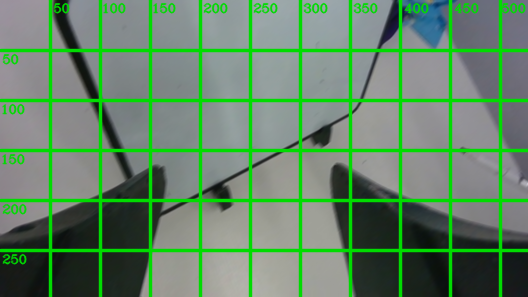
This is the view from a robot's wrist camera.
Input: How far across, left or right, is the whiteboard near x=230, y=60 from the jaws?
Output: left 1.3 centimeters
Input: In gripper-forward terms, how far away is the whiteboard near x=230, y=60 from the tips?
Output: 9.9 centimeters
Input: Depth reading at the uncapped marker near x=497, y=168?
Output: 22.6 centimeters
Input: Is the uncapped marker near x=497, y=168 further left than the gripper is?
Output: no
